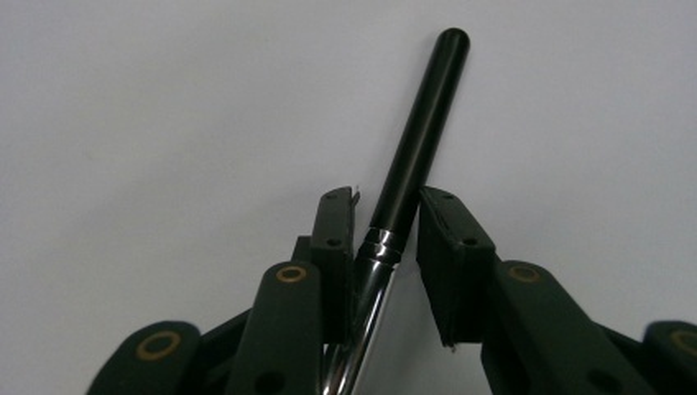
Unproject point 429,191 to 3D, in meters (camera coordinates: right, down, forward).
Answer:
(0.021, -0.002, 0.092)

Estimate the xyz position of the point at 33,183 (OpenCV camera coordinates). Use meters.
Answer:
(-0.104, -0.005, 0.117)

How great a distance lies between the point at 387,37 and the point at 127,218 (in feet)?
0.351

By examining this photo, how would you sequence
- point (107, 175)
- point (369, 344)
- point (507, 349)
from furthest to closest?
point (107, 175) > point (369, 344) > point (507, 349)

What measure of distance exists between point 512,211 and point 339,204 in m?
0.059

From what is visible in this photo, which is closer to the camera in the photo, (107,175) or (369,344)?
(369,344)

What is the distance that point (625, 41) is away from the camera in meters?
0.125

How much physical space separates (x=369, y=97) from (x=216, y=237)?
68mm

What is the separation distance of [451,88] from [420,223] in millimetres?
46

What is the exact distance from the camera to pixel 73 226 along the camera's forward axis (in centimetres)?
11.3

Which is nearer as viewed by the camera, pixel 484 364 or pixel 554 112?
pixel 484 364

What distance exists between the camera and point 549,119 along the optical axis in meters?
0.119

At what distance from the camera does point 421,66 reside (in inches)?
4.89

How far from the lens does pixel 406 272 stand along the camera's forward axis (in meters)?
0.096

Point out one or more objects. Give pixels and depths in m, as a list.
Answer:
- black pen [416, 155]: 0.096 m

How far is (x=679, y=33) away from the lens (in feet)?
0.411

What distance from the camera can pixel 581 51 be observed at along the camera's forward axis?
4.90 inches

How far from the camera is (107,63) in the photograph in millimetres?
127
